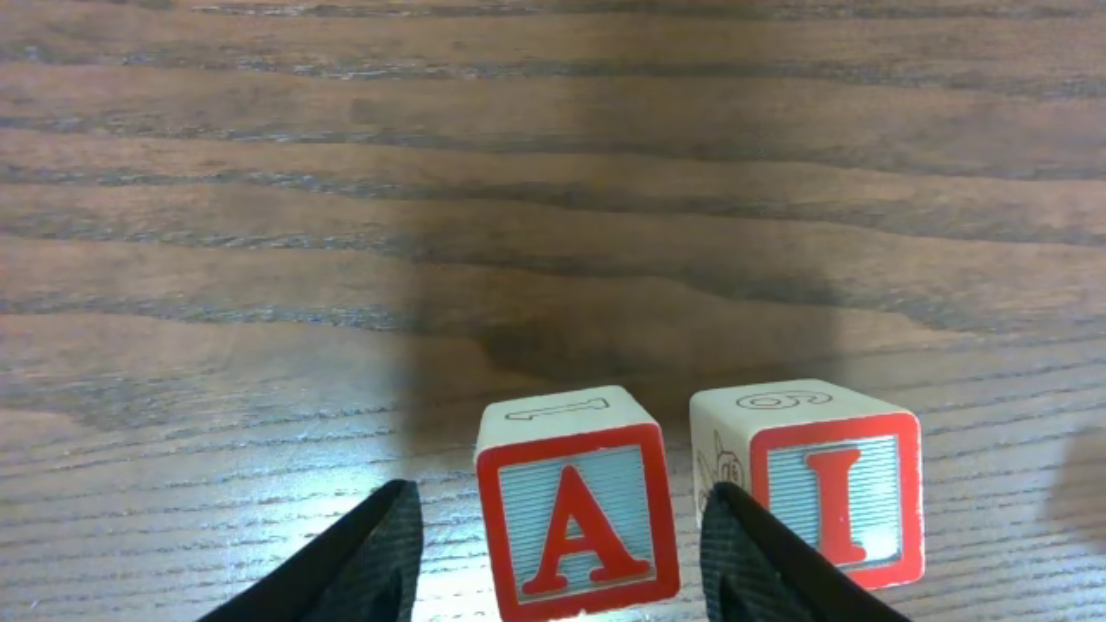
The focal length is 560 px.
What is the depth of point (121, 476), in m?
0.110
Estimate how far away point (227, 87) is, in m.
0.108
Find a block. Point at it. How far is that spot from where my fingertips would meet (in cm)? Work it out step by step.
Where the fingertips would meet: pixel (551, 510), depth ≈ 9.5 cm
Block: pixel (571, 446), depth ≈ 8.7 cm
Ahead = object depth - fingertip depth = 8.7 - 9.5 = -0.8 cm
Right of the fingertips ≈ 0.3 cm
Down from the fingertips ≈ -1.3 cm
Total distance = √(ahead² + right² + down²) = √((-0.8)² + 0.3² + (-1.3)²) = 1.6 cm
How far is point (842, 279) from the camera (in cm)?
12.1
